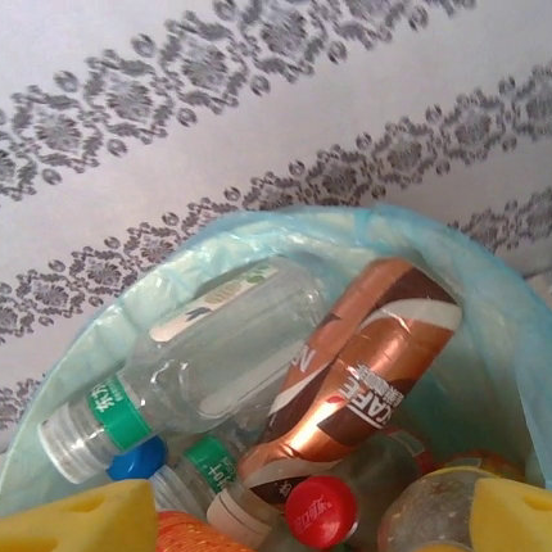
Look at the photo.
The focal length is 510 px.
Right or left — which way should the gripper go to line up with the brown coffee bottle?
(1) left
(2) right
2
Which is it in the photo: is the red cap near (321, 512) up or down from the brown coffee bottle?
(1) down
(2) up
1
